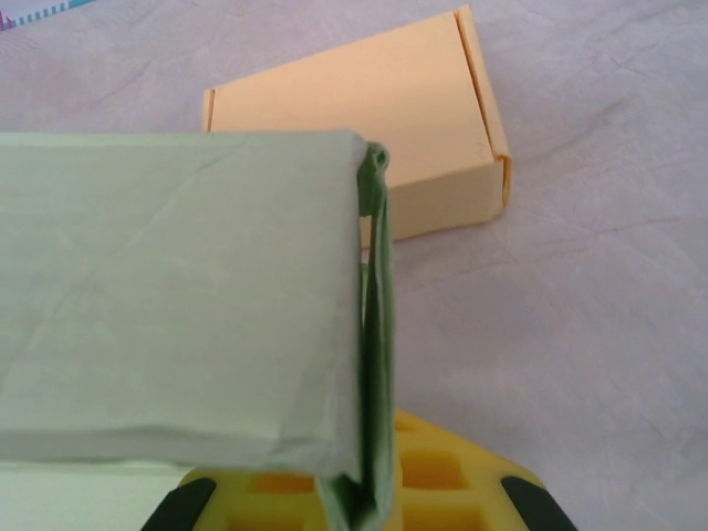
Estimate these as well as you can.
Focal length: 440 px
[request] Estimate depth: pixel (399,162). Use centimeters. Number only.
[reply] 19.1
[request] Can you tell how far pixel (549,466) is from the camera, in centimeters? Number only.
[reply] 16.5
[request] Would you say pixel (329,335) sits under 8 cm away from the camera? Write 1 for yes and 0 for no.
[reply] 1
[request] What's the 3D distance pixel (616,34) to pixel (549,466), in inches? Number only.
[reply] 8.9
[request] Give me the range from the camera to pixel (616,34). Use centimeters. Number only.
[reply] 23.4
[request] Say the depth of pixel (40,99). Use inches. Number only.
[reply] 15.6
